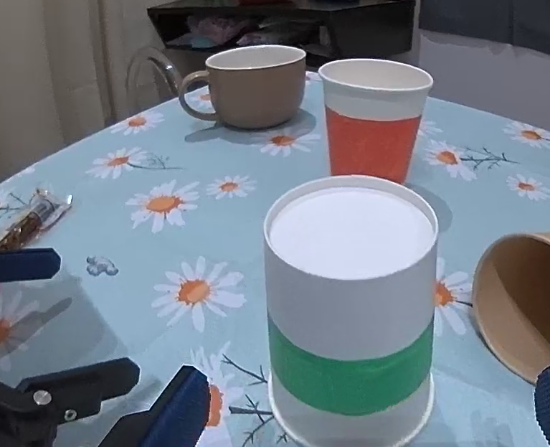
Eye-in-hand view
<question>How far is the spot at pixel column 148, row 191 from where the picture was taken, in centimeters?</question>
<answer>34.8 cm.</answer>
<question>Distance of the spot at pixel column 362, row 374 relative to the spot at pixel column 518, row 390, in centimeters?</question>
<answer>I'd say 9.7 cm.</answer>
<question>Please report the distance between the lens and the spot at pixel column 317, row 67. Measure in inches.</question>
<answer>That's 36.9 in.</answer>
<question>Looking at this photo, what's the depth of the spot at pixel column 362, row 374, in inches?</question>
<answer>I'd estimate 5.2 in.</answer>
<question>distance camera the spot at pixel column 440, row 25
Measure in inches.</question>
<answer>Looks like 36.8 in.</answer>
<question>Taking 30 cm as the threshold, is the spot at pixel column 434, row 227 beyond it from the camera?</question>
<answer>No</answer>
